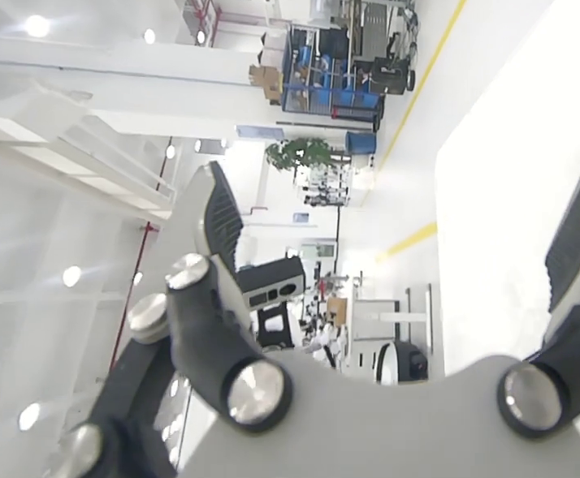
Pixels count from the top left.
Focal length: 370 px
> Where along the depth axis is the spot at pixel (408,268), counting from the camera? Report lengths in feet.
I'd estimate 12 ft.
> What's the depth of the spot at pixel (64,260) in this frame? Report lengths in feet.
20 ft, roughly.
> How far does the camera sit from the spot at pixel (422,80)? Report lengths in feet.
Somewhere near 10 ft.
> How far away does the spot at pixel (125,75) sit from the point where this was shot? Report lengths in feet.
17 ft or so.
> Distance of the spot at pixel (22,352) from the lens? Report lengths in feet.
The camera is 19 ft from the spot at pixel (22,352).
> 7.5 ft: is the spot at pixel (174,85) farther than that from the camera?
yep
